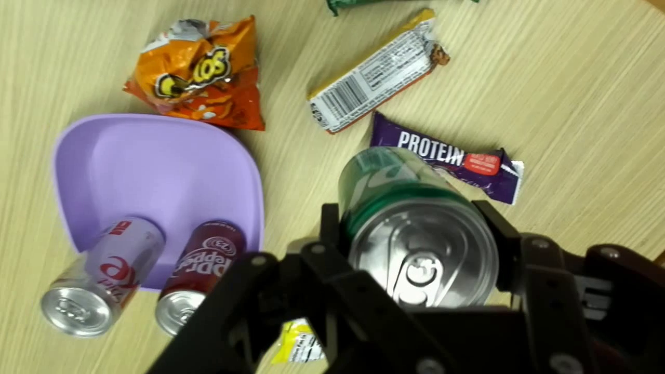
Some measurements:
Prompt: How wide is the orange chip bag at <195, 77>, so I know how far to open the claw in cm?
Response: Approx. 7.5 cm

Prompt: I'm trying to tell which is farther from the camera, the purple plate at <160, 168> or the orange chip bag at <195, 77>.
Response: The purple plate

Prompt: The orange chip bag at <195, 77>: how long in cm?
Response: Approx. 10.8 cm

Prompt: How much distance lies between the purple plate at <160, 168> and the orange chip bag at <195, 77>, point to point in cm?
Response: Approx. 13.0 cm

